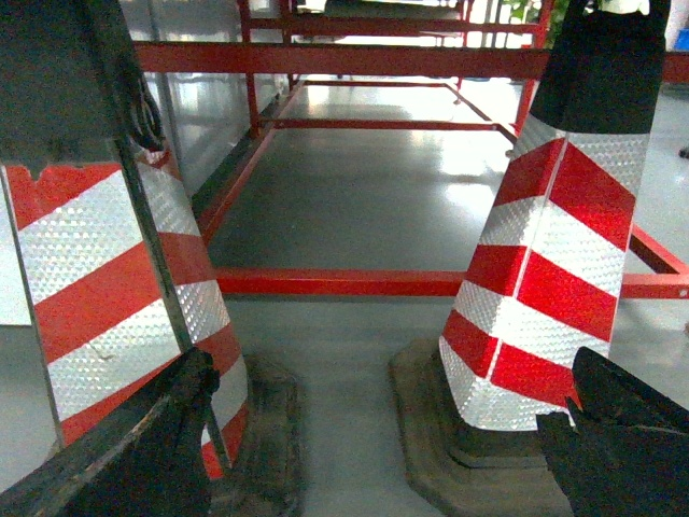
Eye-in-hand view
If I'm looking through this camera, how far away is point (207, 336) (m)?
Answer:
0.508 m
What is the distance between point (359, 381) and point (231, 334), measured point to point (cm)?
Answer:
30.3 cm
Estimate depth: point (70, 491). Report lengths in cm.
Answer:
6.3 cm
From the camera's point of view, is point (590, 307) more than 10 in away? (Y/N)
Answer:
Y
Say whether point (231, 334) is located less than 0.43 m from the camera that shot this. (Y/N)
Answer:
N
